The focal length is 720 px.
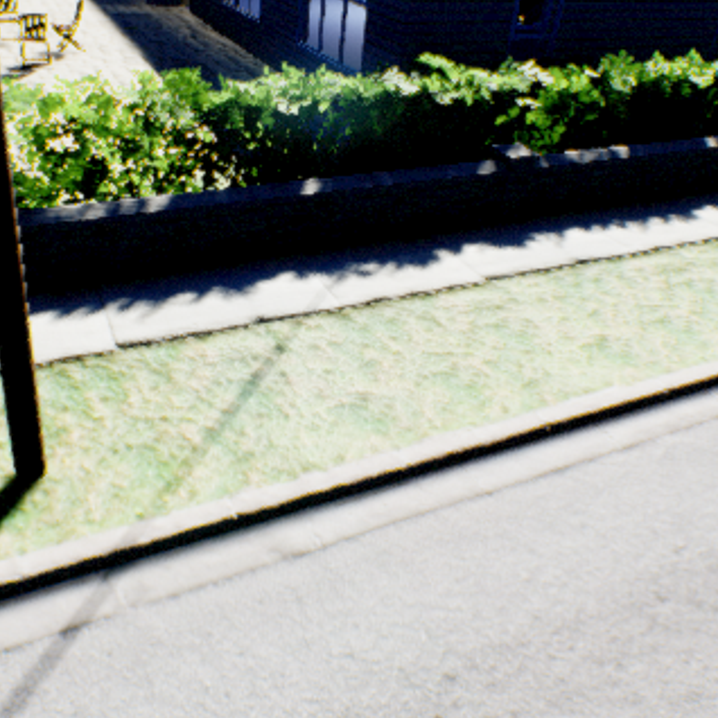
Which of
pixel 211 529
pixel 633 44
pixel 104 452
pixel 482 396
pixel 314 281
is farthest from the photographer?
pixel 633 44

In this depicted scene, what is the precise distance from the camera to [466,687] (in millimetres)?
4470

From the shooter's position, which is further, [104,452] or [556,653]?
[104,452]

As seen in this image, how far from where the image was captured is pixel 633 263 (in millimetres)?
8780

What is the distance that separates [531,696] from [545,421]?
2.28 m

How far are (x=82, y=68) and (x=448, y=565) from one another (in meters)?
13.3

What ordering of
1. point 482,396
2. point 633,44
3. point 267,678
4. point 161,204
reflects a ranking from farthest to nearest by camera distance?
point 633,44
point 161,204
point 482,396
point 267,678

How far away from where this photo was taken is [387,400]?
245 inches

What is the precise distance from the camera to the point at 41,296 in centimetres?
689

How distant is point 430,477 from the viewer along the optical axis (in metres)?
5.74

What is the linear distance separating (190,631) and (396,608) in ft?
4.07

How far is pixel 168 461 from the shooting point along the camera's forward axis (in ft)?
17.6

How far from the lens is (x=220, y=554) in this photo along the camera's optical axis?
4.96m

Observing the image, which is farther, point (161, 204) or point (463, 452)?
point (161, 204)

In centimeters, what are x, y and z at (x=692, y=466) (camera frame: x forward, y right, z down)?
(618, 260, 78)

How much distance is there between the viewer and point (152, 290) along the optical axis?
7207 millimetres

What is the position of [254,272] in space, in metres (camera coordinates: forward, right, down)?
(7.71, -1.15, -0.97)

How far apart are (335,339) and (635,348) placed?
2904 millimetres

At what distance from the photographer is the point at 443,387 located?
6.44m

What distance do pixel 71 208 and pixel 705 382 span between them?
6.26 m

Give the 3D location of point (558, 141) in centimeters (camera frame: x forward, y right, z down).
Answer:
(979, 273, -303)

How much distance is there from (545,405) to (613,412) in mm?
631

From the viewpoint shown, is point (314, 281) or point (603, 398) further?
point (314, 281)
